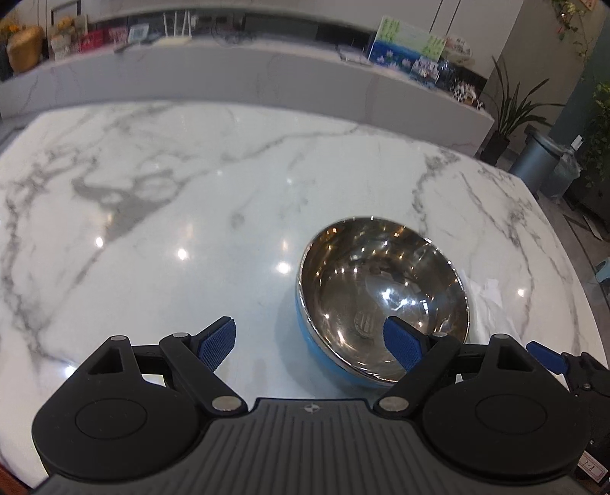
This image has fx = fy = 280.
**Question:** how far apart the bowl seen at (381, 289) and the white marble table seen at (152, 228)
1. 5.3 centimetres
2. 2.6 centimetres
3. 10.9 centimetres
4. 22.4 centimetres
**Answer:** 4. 22.4 centimetres

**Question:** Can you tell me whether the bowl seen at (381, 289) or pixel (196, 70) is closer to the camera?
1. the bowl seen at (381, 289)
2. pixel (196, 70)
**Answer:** 1. the bowl seen at (381, 289)

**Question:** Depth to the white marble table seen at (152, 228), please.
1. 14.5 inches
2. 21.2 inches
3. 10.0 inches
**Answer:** 3. 10.0 inches

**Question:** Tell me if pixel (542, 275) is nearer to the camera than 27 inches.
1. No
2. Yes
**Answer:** 2. Yes

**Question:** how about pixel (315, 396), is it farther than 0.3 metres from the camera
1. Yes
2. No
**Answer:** 2. No

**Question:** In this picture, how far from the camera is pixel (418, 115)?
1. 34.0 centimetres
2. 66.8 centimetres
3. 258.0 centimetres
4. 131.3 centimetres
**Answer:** 4. 131.3 centimetres

